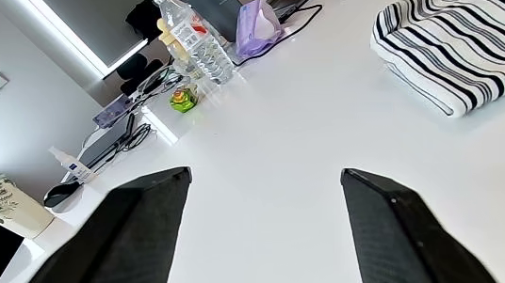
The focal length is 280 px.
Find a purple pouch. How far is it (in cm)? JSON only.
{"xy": [258, 25], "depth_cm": 61.4}
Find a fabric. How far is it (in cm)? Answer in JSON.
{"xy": [470, 41], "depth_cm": 23.0}
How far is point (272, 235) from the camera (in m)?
0.221
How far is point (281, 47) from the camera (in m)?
0.599
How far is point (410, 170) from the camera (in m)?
0.192
